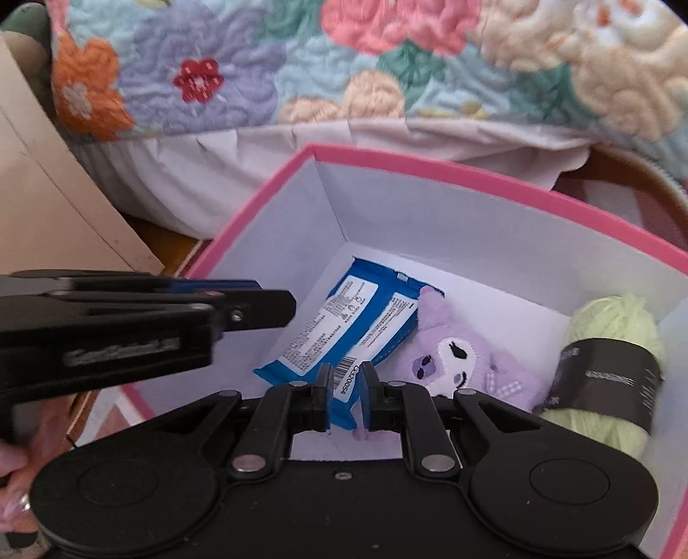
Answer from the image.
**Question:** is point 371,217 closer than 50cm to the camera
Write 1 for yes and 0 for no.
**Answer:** 1

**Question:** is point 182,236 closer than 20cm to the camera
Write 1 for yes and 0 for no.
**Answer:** 0

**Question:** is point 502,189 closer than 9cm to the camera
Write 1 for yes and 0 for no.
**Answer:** 0

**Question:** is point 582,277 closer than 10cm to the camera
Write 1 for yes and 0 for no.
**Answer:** 0

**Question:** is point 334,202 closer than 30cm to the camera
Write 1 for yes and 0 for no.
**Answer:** 1

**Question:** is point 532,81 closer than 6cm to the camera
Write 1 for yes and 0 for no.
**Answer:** 0

